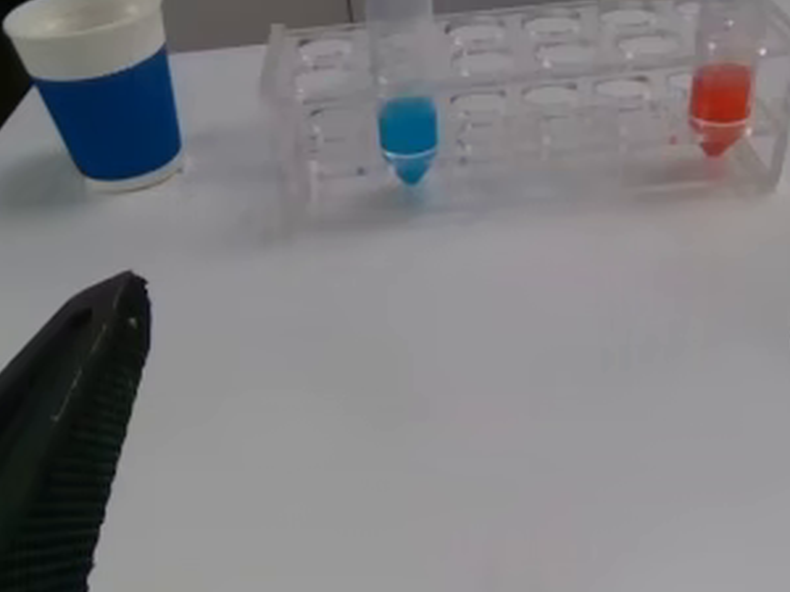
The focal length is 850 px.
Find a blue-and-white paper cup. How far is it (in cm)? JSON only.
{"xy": [96, 106], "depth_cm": 42.6}
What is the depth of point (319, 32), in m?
0.42
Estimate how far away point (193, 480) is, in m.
0.30
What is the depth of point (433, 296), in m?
0.37
